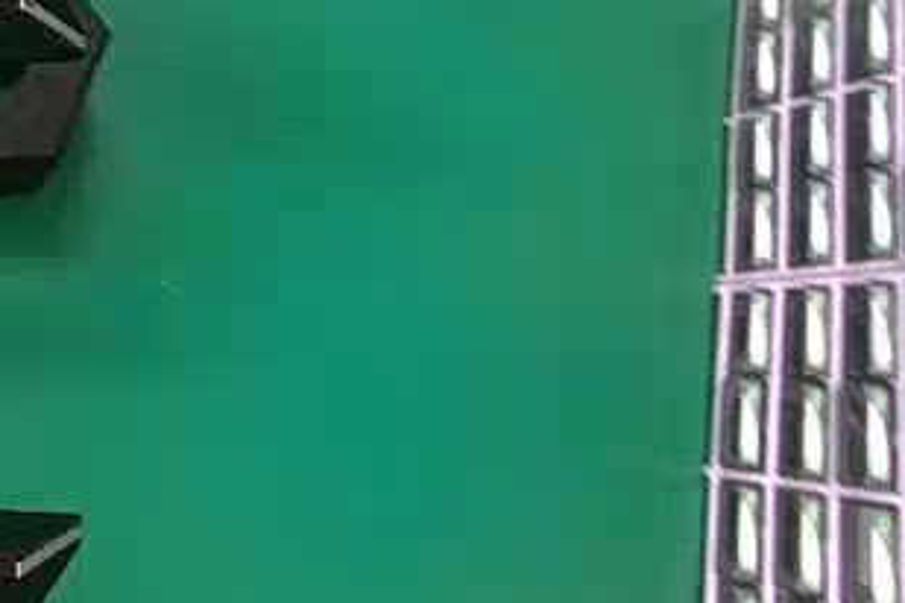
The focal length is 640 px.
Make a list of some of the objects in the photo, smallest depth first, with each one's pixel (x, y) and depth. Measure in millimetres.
- small glass vial: [880, 300]; 465 mm
- small glass vial: [812, 461]; 468 mm
- small glass vial: [880, 185]; 487 mm
- small glass vial: [880, 150]; 494 mm
- small glass vial: [818, 247]; 510 mm
- small glass vial: [760, 302]; 530 mm
- small glass vial: [818, 130]; 534 mm
- small glass vial: [762, 203]; 554 mm
- small glass vial: [821, 33]; 555 mm
- small glass vial: [762, 130]; 570 mm
- small glass vial: [765, 57]; 585 mm

